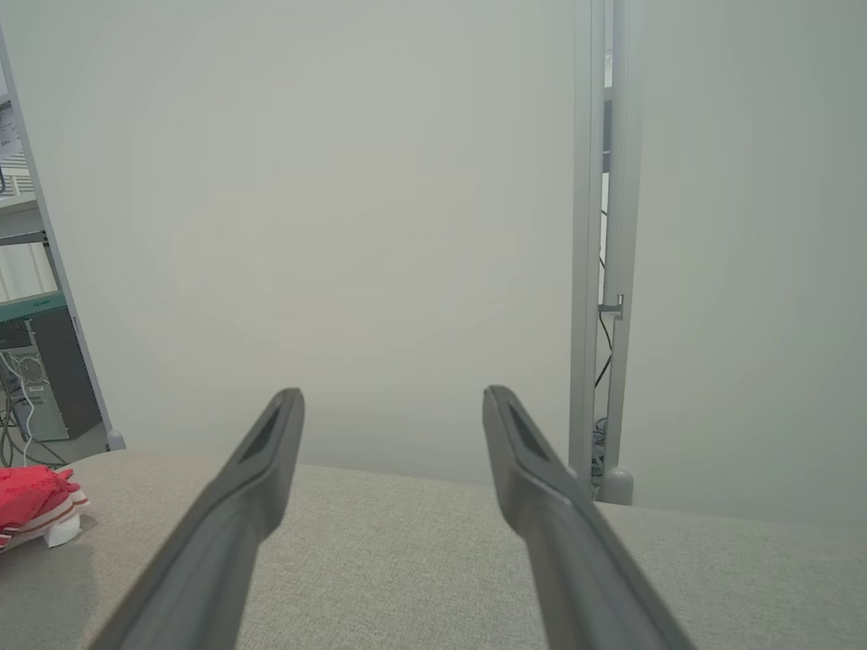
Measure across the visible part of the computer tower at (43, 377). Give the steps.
Physical size ≈ 44.6 cm
Edges: (24, 316), (63, 439)
Size in the image = √((63 - 24)² + (439 - 316)²) = 129 px
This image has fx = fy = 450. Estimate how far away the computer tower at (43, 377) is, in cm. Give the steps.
Depth = focal length · physical size / size in the image = 450 · 44.6 / 129 = 155.6 cm
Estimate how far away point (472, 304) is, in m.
0.629
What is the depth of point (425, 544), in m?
0.342
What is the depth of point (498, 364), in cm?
64.2
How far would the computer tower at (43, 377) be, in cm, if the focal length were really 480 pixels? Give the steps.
Depth = focal length · physical size / size in the image = 480 · 44.6 / 129 = 166.0 cm
